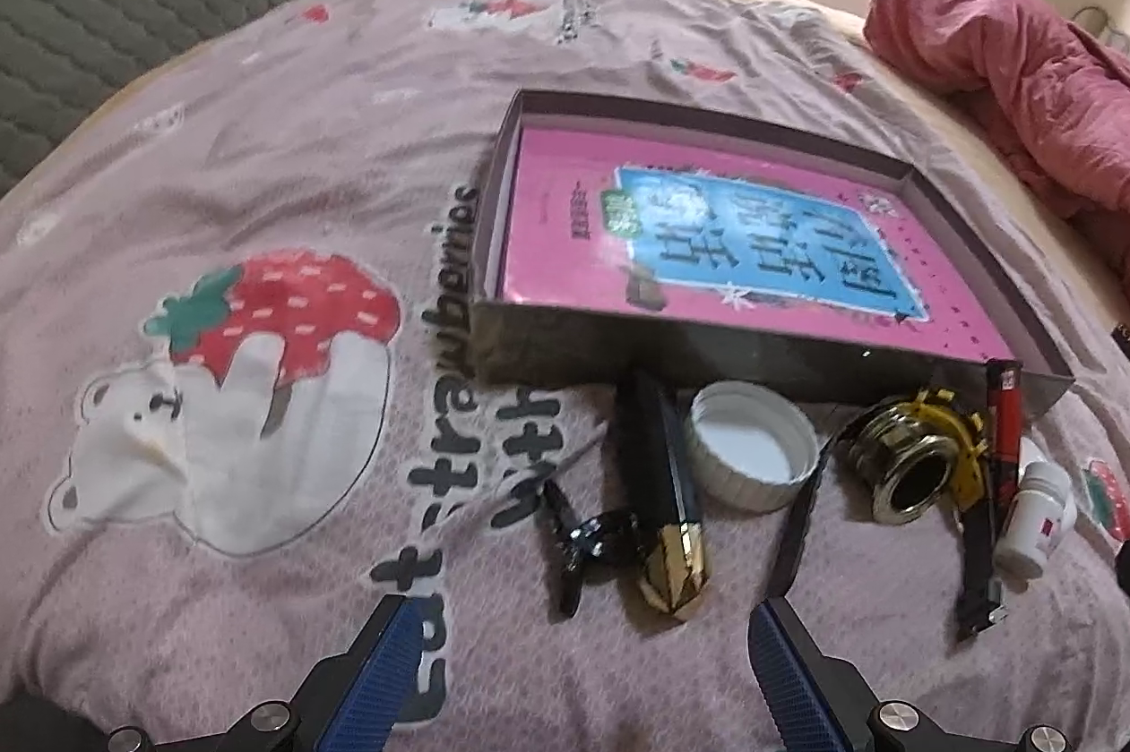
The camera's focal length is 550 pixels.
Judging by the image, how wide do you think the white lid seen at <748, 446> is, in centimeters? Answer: I'd say 5.0 centimeters.
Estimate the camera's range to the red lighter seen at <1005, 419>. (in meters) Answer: That's 0.189 meters.
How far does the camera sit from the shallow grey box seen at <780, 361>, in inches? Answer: I'd say 7.8 inches.
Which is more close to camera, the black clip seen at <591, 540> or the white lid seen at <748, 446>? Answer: The nearer one is the black clip.
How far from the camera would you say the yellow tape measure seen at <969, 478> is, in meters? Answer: I'd estimate 0.195 meters.
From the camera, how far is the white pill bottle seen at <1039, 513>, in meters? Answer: Estimated at 0.174 meters.
